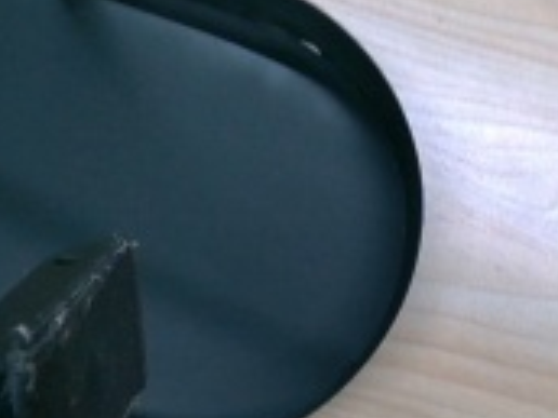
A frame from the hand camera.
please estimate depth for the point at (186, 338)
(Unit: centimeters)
about 23.7 centimeters

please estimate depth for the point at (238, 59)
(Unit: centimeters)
about 25.7 centimeters

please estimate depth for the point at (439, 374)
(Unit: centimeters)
about 23.1 centimeters

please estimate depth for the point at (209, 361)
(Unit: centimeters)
about 23.4 centimeters

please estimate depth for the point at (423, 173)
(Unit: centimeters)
about 24.7 centimeters

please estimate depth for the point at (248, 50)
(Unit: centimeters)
about 25.7 centimeters

